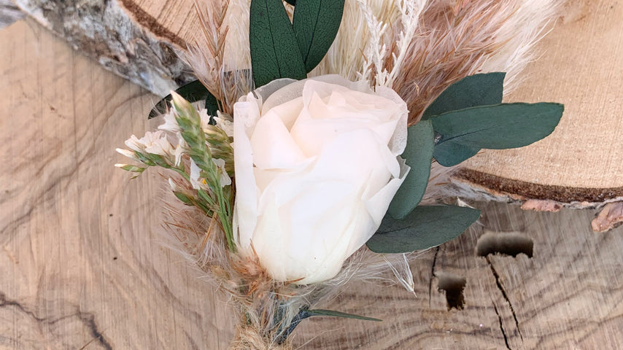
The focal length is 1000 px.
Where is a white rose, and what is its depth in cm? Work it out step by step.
Pixel: (315, 171)
Endpoints: (276, 278), (347, 81)
Size in pixels = √((347 − 276)² + (278 − 81)²) = 209 px
True size ≈ 3.9 cm
Distance = focal length × true size ÷ size in pixels = 1000 × 3.9 ÷ 209 = 18.7 cm
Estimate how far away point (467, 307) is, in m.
0.247
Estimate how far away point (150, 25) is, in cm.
23.6
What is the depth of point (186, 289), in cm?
24.5
